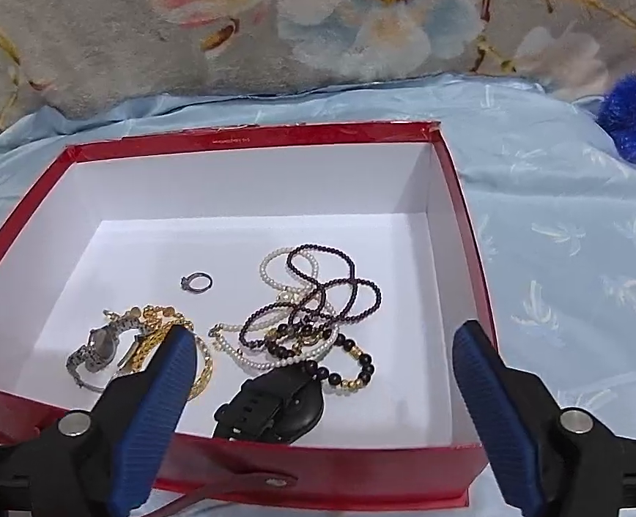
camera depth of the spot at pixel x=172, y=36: 451 millimetres
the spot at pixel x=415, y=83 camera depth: 483 millimetres
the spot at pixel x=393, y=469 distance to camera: 175 millimetres
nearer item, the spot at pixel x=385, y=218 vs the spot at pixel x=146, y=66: the spot at pixel x=385, y=218
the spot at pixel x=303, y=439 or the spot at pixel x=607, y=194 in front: the spot at pixel x=303, y=439
